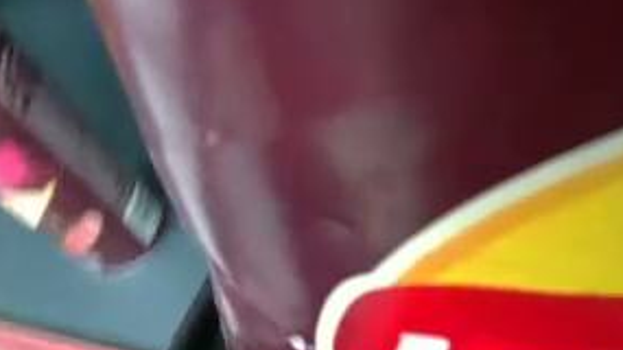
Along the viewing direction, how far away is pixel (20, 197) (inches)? Pixel (20, 197) has a depth from the camera of 15.4 in.
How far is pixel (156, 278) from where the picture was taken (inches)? Relative to the camera, pixel (156, 278) sits at a depth of 18.8 in.
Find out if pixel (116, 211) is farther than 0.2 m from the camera yes
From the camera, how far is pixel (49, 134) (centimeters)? Pixel (49, 134) has a depth from the camera of 37.6 cm.
